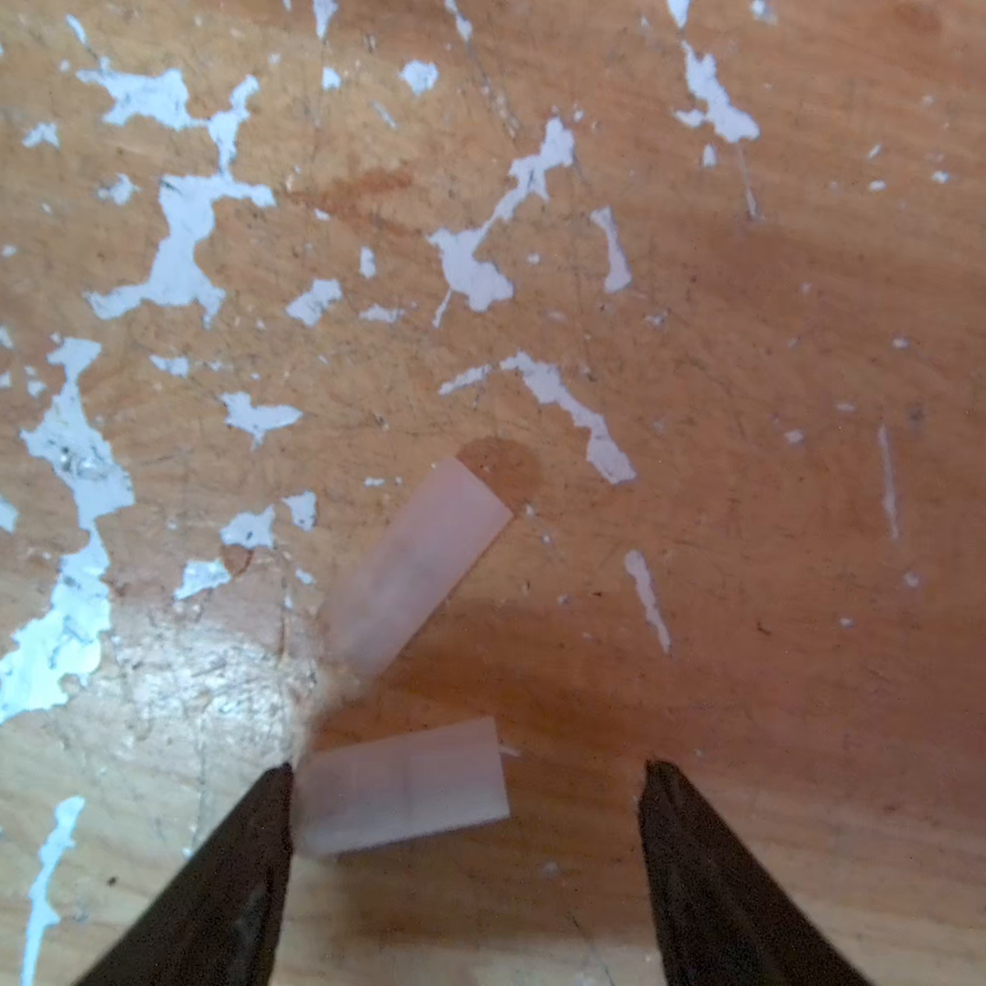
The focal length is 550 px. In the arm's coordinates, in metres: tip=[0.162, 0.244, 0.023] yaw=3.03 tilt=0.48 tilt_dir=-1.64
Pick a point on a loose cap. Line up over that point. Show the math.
Loose cap: pixel (406, 785)
Spot straight below the gripper: (465, 792)
Gap right in the picture ≈ -0.010 m
Gap up in the picture ≈ 0.002 m
Picture right, in the arm's axes = (cos(yaw), sin(yaw)) = (cos(3.03), sin(3.03)) = (-0.994, 0.111)
Picture up, in the arm's axes = (-sin(yaw), cos(yaw)) = (-0.111, -0.994)
Move = gap right * picture right + gap up * picture up = -0.010 * (-0.994, 0.111) + 0.002 * (-0.111, -0.994) = (0.010, -0.003) m
New position = tip + move = (0.162, 0.244) + (0.010, -0.003) = (0.172, 0.241) m
Distance to move = sqrt(0.010^2 + (-0.003)^2) = 0.010 m
Already lined up (within 0.02 m)? 0.010 < 0.02, so yes
